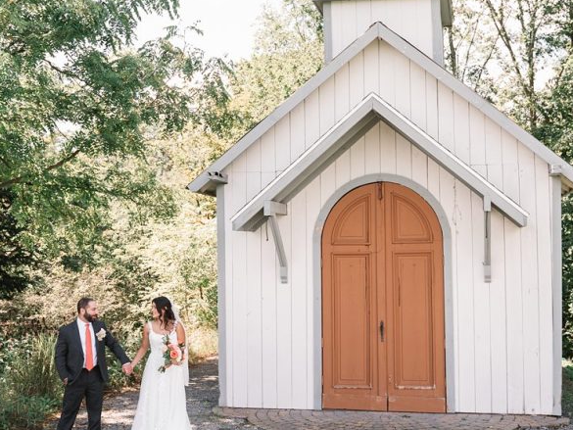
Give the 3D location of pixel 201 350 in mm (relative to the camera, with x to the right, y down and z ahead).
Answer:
(-1938, 3066, 18462)

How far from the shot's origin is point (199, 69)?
610 inches

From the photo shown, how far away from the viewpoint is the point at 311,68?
79.8 feet

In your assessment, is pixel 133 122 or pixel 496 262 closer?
pixel 496 262

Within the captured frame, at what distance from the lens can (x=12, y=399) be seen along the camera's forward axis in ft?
33.2

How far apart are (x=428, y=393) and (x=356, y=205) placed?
8.59 ft

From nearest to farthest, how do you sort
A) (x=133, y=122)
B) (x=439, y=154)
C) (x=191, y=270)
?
(x=439, y=154)
(x=133, y=122)
(x=191, y=270)

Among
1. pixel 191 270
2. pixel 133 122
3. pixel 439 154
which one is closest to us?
pixel 439 154

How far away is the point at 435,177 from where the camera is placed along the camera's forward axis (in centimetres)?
1062

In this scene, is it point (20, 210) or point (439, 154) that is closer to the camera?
point (439, 154)

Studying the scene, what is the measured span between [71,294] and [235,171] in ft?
19.4

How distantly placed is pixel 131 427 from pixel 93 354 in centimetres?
134

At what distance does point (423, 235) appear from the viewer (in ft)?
35.0

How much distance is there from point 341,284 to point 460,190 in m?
2.00

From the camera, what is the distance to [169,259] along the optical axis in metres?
19.6

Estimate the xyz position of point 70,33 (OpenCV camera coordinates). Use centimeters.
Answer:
(-362, -303, 1340)

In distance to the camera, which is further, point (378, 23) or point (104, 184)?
point (104, 184)

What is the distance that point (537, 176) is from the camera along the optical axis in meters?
10.3

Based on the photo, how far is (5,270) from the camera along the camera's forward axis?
19342 millimetres

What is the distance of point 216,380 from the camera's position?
14131 millimetres

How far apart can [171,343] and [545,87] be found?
1784 cm

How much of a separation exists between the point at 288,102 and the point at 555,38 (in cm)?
1497

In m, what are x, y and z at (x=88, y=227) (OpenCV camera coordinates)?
(-3.71, 0.24, 15.12)
